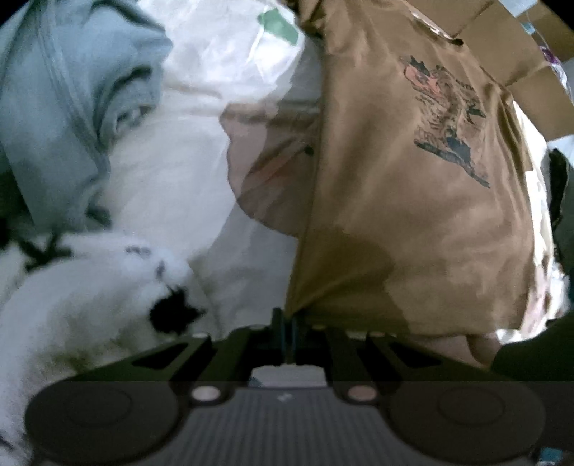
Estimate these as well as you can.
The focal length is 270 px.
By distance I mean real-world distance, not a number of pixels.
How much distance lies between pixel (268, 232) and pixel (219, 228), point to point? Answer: ~0.048 metres
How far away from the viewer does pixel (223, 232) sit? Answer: ~0.251 metres
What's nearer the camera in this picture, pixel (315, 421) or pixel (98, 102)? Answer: Pixel (315, 421)
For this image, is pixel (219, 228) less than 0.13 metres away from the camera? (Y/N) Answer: N
